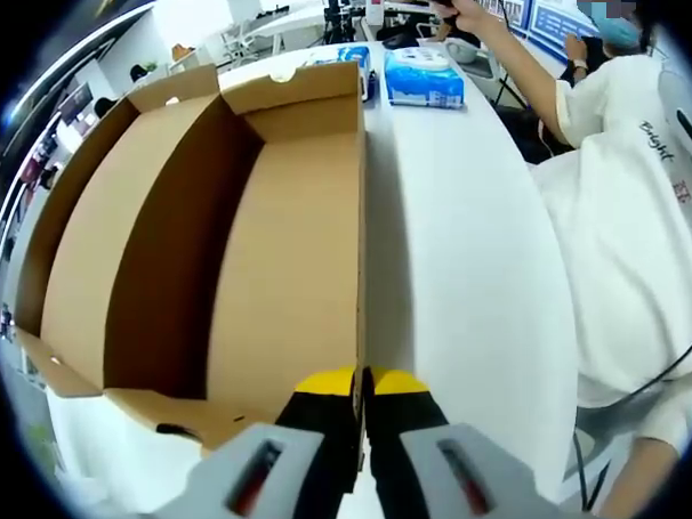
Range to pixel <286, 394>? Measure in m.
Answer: Looks like 0.143 m.
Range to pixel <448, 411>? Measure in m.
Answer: Looks like 0.126 m.
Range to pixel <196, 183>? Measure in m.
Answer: Looks like 0.175 m.
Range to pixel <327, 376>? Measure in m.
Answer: Looks like 0.089 m.
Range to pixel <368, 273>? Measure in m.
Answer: Looks like 0.176 m.
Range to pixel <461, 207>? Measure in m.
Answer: Looks like 0.189 m.
